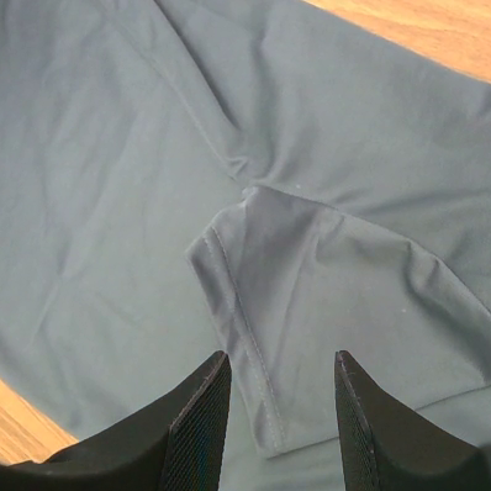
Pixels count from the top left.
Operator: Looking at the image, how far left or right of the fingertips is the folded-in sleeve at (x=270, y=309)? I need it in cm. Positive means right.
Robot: -1
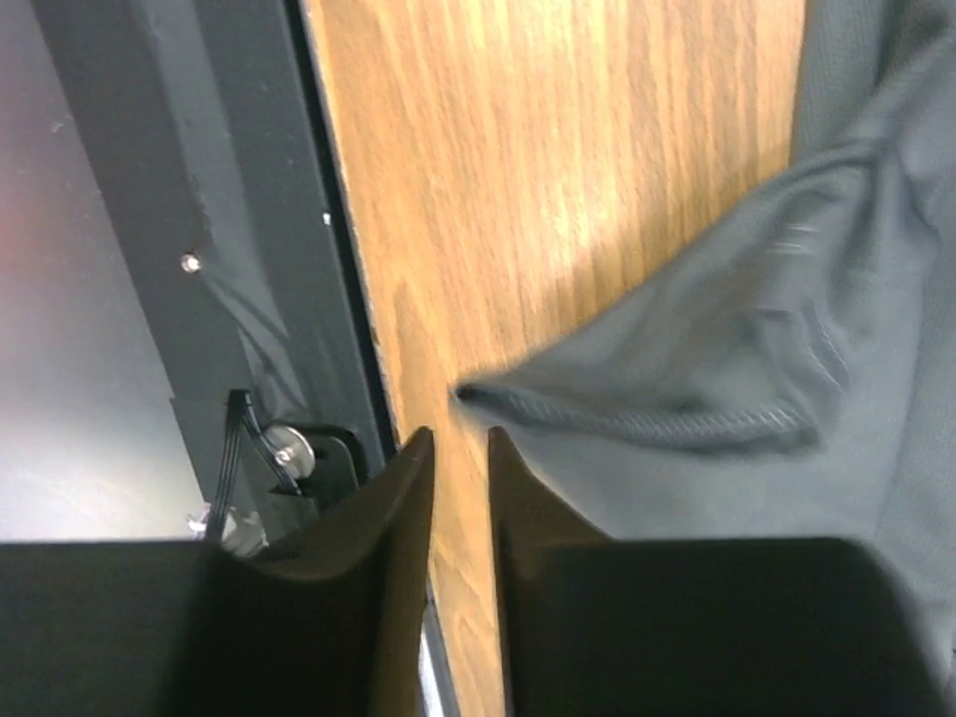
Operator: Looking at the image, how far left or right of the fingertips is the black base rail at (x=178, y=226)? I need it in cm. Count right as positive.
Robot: -13
